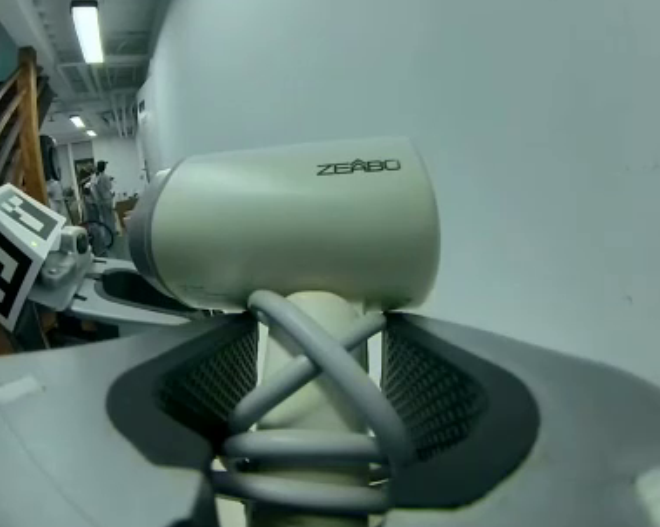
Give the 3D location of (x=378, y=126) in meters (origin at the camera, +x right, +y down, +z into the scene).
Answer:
(0.077, -0.206, 0.358)

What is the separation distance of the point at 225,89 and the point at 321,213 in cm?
88.5

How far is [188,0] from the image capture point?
741 millimetres

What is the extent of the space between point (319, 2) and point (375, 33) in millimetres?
159

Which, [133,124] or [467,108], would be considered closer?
[467,108]

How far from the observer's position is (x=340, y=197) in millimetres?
92

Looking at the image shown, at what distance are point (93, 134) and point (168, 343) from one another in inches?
222.00

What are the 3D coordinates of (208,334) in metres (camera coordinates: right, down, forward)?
(-0.042, 0.027, 0.091)

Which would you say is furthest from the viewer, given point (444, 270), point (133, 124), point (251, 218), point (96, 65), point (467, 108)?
point (133, 124)

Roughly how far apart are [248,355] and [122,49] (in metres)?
3.56

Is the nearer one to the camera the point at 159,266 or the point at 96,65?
the point at 159,266

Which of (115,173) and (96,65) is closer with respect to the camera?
(96,65)

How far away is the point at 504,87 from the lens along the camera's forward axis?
0.22 m

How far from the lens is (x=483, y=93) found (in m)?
0.23

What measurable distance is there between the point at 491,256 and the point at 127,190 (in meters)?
5.25

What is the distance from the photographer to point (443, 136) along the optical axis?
296mm

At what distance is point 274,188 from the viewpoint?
3.67 inches

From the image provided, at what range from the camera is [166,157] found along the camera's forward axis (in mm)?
1896

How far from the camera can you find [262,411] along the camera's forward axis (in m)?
0.09

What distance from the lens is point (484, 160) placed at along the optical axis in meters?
0.27

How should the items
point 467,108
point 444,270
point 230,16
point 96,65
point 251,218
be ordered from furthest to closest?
point 96,65 > point 230,16 > point 444,270 > point 467,108 > point 251,218

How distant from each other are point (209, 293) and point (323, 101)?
0.44 m

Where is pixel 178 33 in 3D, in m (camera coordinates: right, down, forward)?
(-0.859, -1.204, 0.946)
